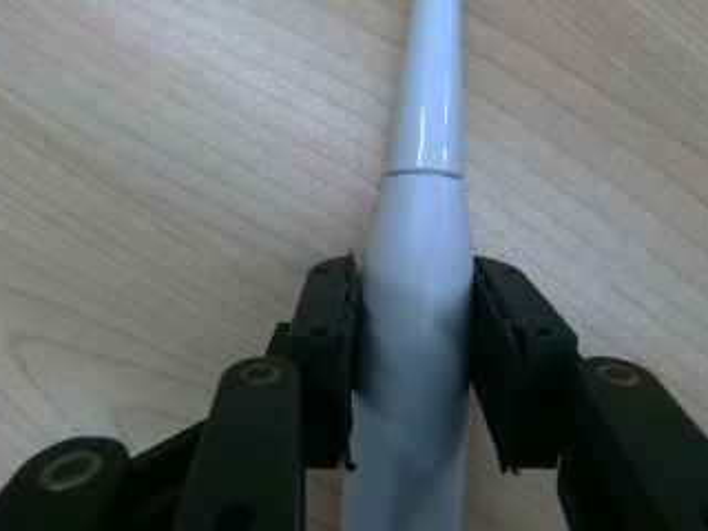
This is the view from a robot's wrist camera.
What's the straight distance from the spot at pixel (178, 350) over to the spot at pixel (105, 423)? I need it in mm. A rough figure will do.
24 millimeters.
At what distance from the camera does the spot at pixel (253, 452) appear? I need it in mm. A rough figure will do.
55 millimeters.
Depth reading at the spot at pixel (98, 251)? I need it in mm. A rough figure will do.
111 millimeters.
